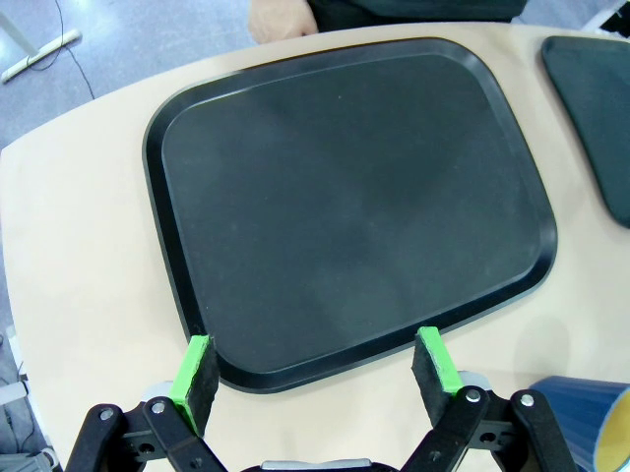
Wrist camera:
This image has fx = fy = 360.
The range from the camera to the spot at pixel x=82, y=132 is 280 millimetres.
In this photo, of the spot at pixel x=176, y=243 and the spot at pixel x=431, y=91, the more distant one is the spot at pixel x=431, y=91.
In this image, the depth of the spot at pixel x=339, y=118 is roughly 297 millimetres.
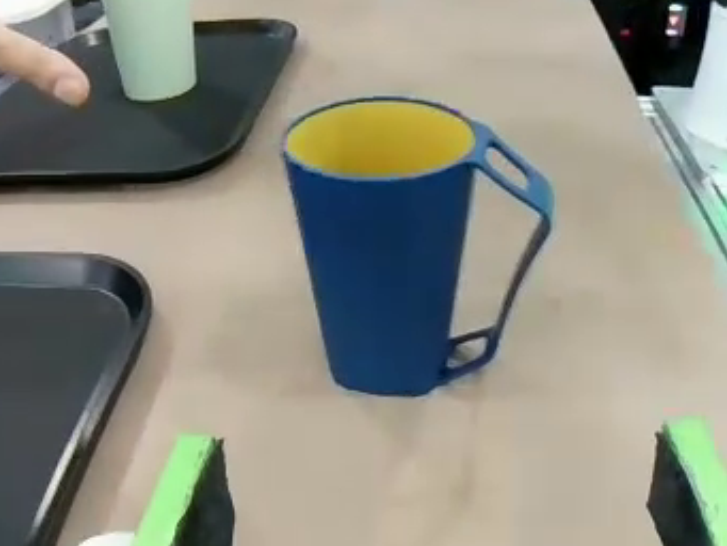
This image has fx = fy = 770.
The range from the camera to the spot at pixel x=92, y=41 is 779 millimetres.
In this photo, of the spot at pixel x=67, y=429 and the spot at pixel x=625, y=282, the more distant one is the spot at pixel x=625, y=282.
In this image, the depth of the spot at pixel x=644, y=342 is roughly 364 millimetres.
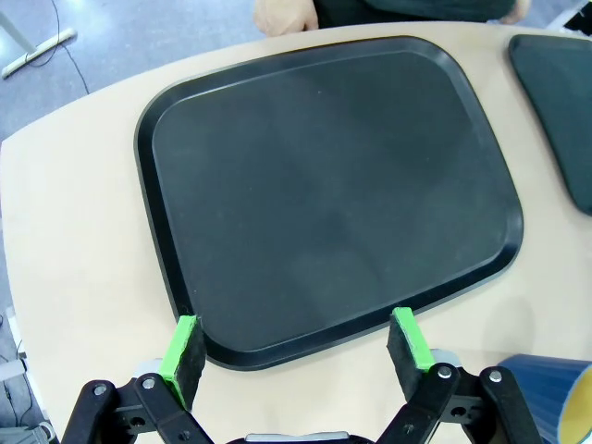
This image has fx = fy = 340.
The range from the camera to the spot at pixel x=245, y=267 is 272 millimetres.
In this photo, of the spot at pixel x=218, y=343 and the spot at pixel x=503, y=152, the more distant one is the spot at pixel x=503, y=152.
In this image, the depth of the spot at pixel x=16, y=293 is roughly 252 millimetres.
